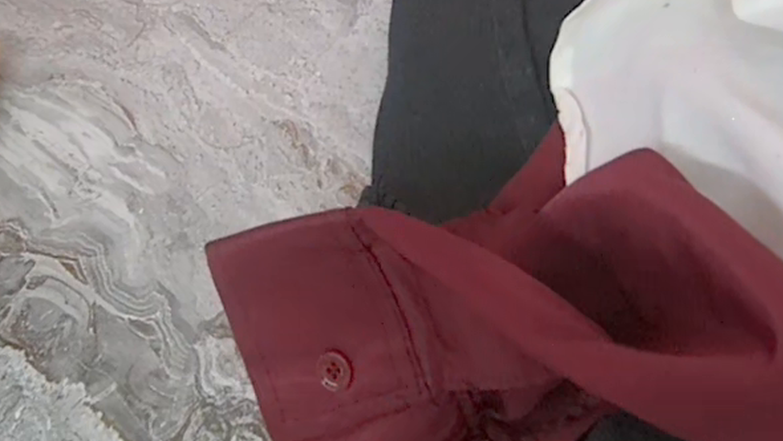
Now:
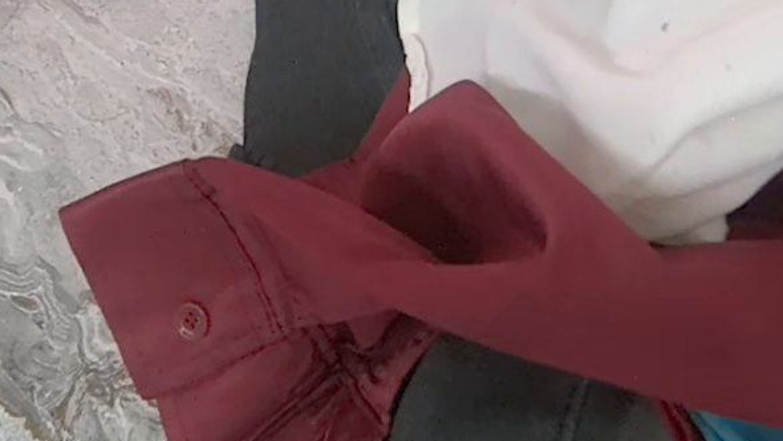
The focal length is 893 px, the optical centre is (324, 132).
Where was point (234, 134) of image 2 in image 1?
[361, 174]
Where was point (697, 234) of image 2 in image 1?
out of view
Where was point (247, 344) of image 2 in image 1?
[391, 402]
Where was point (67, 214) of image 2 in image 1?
[213, 249]
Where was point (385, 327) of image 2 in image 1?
[539, 399]
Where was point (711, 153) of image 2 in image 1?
out of view
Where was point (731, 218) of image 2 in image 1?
out of view
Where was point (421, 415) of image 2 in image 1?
out of view
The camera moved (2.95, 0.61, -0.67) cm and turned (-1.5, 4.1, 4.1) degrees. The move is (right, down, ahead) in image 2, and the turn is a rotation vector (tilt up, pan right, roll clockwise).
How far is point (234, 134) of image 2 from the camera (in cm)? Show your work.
Same point in image 1: (361, 174)
Lens distortion: small
With the camera's turn undone = (361, 174) rotated by (1.5, -4.1, -4.1) degrees = (299, 150)
Parallax in x = 299 - 234 = 65 px
Pixels from centre = 299 - 324 = -25 px
Depth = (focal length * move right - pixels from centre * move ahead) / parallax = (893 * 2.95 - (-25) * (-0.67)) / 65 = (2634.35 - 16.75) / 65 = 2617.6 / 65 = 40.3 cm
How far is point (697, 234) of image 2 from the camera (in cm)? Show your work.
Same point in image 1: out of view, so can't triangulate
Estimated depth ≈ 23.0 cm
